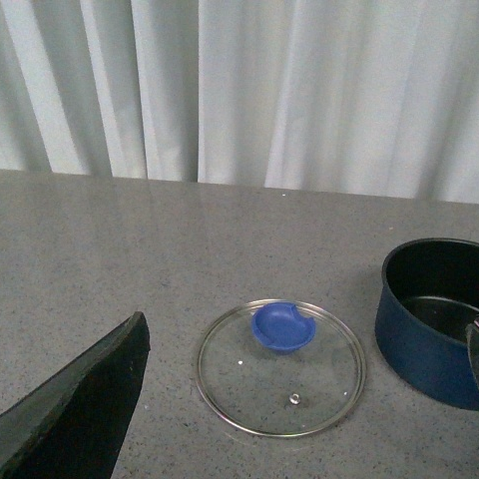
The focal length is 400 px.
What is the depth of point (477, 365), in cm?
9.6
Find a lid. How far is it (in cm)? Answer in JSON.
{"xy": [269, 388], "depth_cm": 37.3}
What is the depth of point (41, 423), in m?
0.063
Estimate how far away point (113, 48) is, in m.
0.638
